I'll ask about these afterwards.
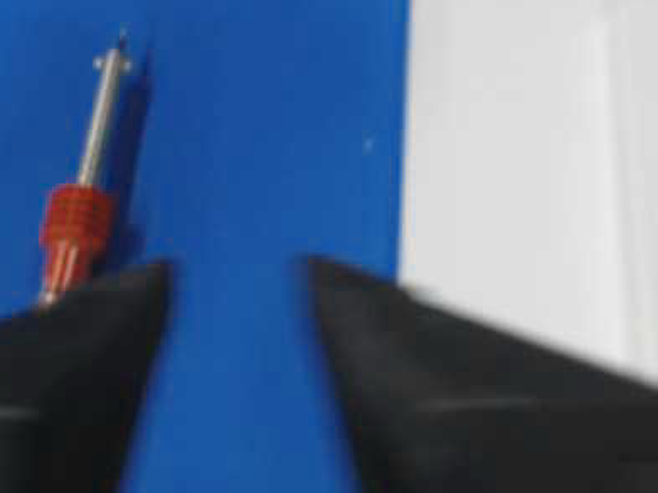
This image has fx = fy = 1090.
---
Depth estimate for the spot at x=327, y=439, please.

0.371 meters

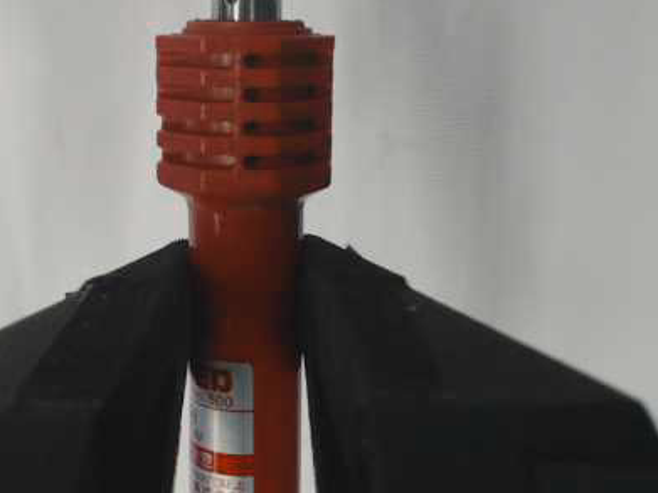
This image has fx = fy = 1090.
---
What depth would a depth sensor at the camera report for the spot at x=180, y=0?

0.202 meters

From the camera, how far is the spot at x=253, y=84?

0.143 meters

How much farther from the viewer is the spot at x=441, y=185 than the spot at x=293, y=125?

0.085 meters

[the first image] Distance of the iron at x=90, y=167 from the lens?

0.406 meters

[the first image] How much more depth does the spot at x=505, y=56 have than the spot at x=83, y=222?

0.081 meters

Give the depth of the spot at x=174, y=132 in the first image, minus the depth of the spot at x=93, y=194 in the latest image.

0.226 meters

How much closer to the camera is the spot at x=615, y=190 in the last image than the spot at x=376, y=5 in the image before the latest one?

0.242 meters

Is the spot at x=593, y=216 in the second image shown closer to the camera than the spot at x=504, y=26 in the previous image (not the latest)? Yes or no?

yes

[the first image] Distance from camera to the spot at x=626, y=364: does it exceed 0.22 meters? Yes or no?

yes

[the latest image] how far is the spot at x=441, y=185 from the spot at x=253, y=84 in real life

0.096 meters

